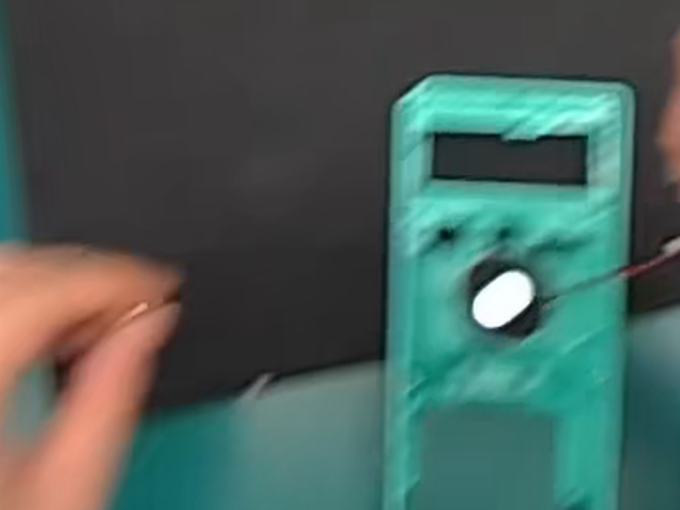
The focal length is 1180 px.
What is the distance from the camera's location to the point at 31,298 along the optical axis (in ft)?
1.11

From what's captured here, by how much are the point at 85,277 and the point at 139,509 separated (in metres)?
0.19

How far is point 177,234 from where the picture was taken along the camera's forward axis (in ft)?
1.53

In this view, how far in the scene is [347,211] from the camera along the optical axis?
0.48 meters

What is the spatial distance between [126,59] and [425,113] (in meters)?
0.12

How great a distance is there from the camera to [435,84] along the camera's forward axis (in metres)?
0.44

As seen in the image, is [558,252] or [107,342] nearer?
[107,342]

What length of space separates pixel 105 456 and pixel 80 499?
1.4cm

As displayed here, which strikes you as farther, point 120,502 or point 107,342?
point 120,502

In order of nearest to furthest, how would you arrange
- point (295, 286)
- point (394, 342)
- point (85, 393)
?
point (85, 393)
point (394, 342)
point (295, 286)

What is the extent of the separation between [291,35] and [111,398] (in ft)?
0.62

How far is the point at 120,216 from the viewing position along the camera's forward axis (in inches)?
18.15

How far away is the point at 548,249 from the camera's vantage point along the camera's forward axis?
0.44m

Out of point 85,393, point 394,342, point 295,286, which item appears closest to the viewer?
point 85,393

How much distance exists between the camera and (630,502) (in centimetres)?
53.5

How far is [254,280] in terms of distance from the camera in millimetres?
471

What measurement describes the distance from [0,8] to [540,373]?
0.843 feet

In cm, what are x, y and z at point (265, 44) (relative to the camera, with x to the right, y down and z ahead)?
(-3.0, -8.4, 47.5)

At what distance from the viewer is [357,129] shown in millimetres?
483

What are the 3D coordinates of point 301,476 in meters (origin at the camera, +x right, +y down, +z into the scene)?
(-0.017, 0.101, 0.536)

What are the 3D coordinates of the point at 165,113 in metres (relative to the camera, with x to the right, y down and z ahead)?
(-0.068, -0.055, 0.467)

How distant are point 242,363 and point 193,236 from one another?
5.4cm

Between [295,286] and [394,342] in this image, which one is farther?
[295,286]
